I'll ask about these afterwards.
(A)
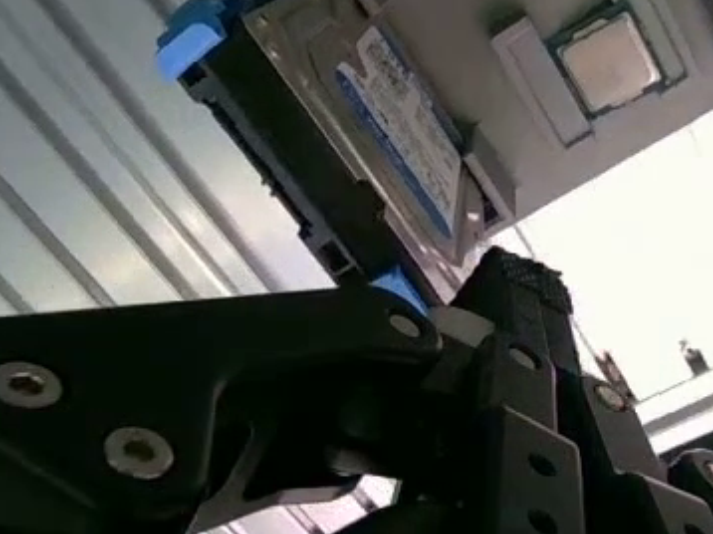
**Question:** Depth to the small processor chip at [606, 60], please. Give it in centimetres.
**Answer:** About 31 cm.

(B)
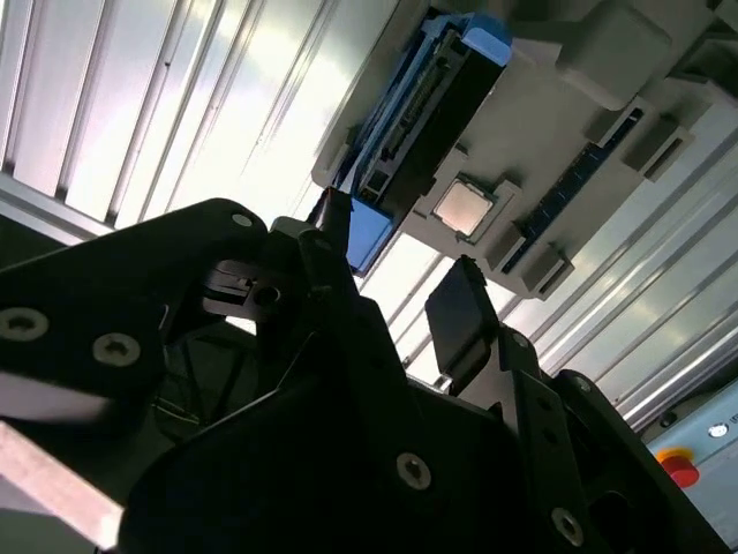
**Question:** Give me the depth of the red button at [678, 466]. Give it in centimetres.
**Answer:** About 40 cm.

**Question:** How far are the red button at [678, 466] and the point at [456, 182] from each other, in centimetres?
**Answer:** About 33 cm.

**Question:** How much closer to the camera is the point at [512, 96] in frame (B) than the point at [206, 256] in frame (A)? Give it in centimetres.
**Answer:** 10 cm.

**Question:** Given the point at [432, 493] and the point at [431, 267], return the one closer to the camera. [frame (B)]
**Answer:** The point at [432, 493].

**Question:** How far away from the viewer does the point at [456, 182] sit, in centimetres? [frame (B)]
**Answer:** About 32 cm.

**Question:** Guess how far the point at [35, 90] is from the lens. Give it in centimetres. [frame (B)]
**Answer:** About 32 cm.

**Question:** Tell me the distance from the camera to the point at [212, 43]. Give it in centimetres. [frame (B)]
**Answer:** About 30 cm.

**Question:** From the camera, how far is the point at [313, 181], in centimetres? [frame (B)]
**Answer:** About 34 cm.

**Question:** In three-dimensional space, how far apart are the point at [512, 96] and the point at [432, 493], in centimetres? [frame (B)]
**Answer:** About 29 cm.

